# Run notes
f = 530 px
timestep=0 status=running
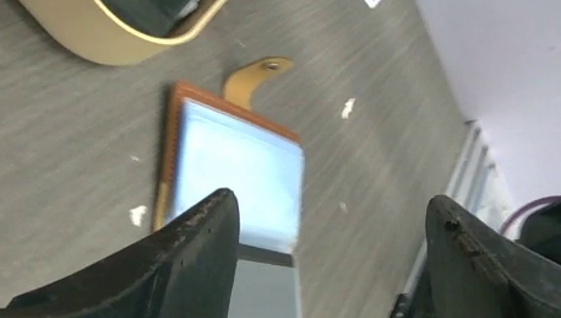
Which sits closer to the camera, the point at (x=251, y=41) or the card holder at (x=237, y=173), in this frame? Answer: The card holder at (x=237, y=173), by the look of it.
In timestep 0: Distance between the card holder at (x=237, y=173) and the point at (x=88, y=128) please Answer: My estimate is 3.2 inches.
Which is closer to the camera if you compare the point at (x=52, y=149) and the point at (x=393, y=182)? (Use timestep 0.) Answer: The point at (x=52, y=149), by the look of it.
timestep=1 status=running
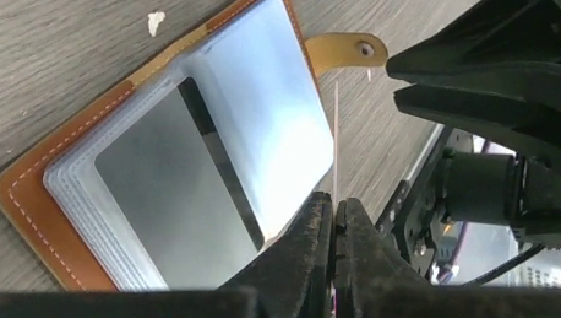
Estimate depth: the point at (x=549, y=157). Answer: Roughly 8.3 inches from the viewpoint.
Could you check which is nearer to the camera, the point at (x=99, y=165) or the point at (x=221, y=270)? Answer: The point at (x=99, y=165), I think.
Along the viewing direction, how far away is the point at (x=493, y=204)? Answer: Approximately 16.6 inches.
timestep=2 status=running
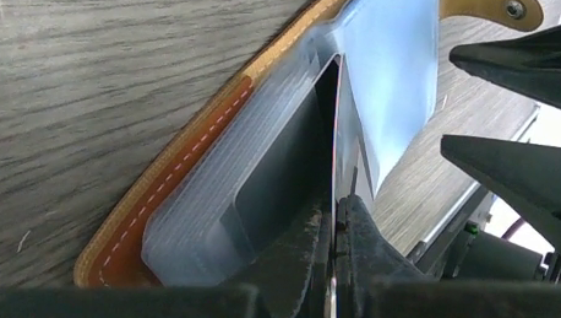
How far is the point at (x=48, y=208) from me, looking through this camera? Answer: The point at (x=48, y=208) sits about 3.8 inches away.
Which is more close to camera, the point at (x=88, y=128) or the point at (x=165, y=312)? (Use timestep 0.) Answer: That's the point at (x=165, y=312).
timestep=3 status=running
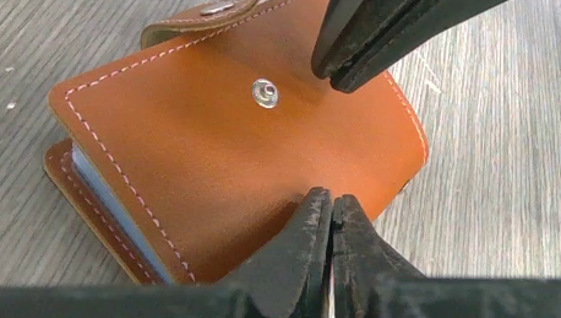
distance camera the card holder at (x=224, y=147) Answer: The card holder at (x=224, y=147) sits about 5.5 inches away.
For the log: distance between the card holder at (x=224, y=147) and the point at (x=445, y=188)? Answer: 4.1 inches
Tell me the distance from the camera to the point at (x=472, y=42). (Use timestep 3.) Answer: Looks like 10.4 inches.
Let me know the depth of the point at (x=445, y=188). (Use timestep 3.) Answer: That's 8.1 inches.
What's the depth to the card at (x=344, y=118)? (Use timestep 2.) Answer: Maybe 6.0 inches.
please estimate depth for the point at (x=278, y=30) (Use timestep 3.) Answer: 6.4 inches.
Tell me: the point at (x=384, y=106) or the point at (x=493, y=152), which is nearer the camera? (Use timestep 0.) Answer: The point at (x=384, y=106) is closest.
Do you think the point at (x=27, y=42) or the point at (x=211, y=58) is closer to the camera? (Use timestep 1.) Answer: Pretty sure it's the point at (x=27, y=42).
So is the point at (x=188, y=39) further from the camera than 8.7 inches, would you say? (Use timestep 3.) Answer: Nope.
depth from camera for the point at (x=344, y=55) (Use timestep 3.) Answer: Close to 5.5 inches.
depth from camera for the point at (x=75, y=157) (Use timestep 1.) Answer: Close to 6.4 inches.
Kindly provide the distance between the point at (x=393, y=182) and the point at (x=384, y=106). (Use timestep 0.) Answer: 2.9 inches or so.
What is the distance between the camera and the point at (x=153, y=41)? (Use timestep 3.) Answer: Maybe 6.1 inches.
